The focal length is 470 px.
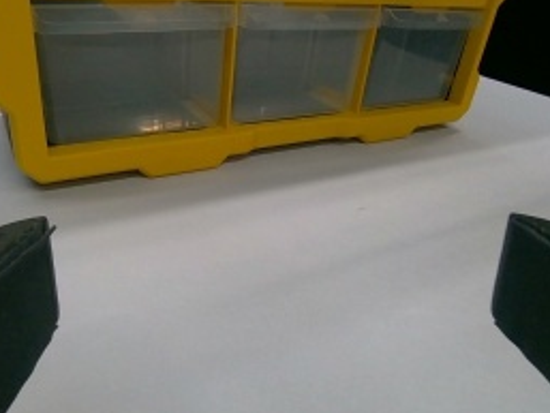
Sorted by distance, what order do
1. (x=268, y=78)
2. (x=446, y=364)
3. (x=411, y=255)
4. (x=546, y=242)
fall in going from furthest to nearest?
1. (x=268, y=78)
2. (x=411, y=255)
3. (x=446, y=364)
4. (x=546, y=242)

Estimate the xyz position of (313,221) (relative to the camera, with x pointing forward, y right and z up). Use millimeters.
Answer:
(278, 22, -9)

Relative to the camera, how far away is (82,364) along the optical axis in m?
0.17

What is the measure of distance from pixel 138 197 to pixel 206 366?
13.4 cm

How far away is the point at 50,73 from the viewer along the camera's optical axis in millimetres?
244

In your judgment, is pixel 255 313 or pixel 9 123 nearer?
pixel 255 313

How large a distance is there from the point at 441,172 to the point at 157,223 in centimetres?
22.3

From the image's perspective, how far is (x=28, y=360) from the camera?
0.08 m

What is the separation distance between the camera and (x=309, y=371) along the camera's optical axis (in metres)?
0.18

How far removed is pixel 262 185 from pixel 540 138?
0.31 metres

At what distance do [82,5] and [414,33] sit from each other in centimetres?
26.4

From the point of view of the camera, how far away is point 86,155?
0.867 feet

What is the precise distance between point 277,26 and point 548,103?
1.404 feet

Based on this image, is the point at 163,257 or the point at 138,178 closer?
the point at 163,257

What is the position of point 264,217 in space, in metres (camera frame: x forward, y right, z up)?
(0.276, -0.007, -0.006)

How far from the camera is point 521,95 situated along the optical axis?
1.989 feet

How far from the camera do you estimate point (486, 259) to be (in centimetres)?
26.6

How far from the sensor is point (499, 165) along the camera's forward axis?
0.39 meters

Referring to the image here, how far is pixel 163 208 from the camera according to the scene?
0.27m

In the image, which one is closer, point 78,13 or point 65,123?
point 78,13

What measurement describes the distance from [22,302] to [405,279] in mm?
199

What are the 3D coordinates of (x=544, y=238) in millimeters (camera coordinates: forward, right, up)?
(86, 46, -6)

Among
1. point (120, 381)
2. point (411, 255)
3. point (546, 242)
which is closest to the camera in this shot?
point (546, 242)
